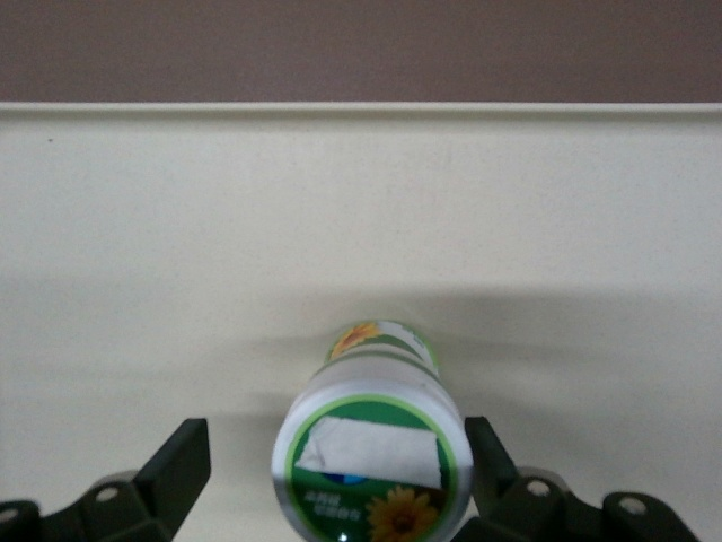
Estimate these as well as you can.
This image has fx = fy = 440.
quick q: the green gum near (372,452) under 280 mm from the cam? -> Yes.
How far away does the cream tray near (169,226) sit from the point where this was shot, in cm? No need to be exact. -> Roughly 20 cm.
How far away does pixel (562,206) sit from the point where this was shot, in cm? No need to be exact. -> Roughly 19 cm.
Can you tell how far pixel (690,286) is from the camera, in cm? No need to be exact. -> Roughly 19 cm.
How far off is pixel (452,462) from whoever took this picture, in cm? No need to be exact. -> Roughly 11 cm.
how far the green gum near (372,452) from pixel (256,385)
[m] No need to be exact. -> Roughly 0.10 m.
